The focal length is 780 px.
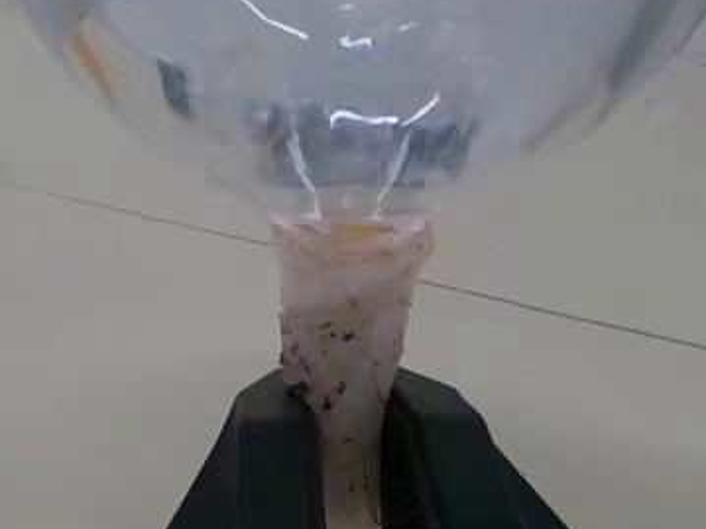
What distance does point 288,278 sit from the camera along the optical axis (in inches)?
3.33

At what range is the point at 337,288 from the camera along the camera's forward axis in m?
0.081

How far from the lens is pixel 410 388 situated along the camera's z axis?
0.282 ft

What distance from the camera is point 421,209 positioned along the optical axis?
3.70 inches

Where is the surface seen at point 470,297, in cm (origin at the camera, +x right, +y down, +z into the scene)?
(3.7, 1.1, 25.3)

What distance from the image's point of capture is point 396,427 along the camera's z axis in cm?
8.1

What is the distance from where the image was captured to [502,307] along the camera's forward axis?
25.0cm

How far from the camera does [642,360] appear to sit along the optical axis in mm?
233

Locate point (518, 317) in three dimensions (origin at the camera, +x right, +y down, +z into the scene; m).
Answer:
(0.051, 0.017, 0.246)

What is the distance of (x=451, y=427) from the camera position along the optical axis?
78mm

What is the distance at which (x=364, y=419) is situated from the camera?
0.085 meters

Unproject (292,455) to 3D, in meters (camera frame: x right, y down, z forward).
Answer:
(-0.006, 0.018, 0.072)
